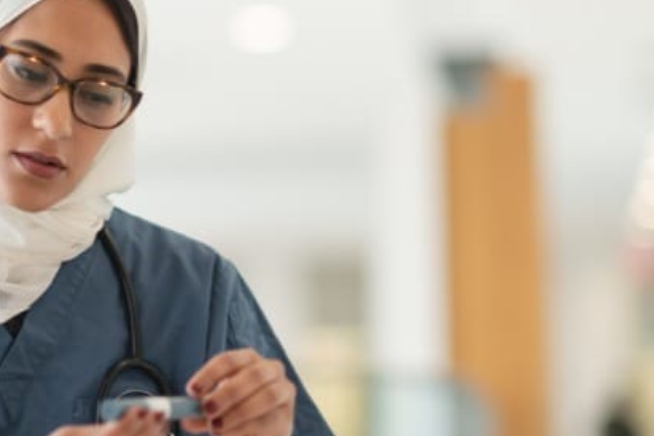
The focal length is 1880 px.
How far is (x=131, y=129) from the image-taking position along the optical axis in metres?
2.04

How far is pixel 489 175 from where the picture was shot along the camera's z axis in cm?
887

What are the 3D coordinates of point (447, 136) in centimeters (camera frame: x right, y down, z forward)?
(58, -39, 906)

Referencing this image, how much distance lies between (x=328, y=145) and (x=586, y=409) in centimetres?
700

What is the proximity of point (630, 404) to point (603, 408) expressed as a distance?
302mm

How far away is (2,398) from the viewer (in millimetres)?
1853

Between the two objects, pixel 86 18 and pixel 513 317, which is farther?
pixel 513 317

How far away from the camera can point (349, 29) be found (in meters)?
9.09

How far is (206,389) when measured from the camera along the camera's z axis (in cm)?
171

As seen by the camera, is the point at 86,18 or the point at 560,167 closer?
the point at 86,18

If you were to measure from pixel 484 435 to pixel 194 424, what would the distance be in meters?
6.59

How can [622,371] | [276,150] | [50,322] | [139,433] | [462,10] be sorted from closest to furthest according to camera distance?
[139,433]
[50,322]
[462,10]
[276,150]
[622,371]

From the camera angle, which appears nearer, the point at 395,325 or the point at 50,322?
the point at 50,322

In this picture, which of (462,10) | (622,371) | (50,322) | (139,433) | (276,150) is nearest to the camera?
(139,433)

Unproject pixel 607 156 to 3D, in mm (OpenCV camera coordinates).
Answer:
(1937, -424, 13191)

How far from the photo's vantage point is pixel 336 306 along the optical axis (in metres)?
20.2

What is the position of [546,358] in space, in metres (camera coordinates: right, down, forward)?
(1.02, 0.65, 8.80)

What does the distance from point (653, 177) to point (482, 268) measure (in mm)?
5860

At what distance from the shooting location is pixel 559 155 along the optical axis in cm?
1322

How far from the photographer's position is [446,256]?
29.3 ft

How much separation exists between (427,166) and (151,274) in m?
7.20

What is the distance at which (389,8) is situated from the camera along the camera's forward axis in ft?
26.5

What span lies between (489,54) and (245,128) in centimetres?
359
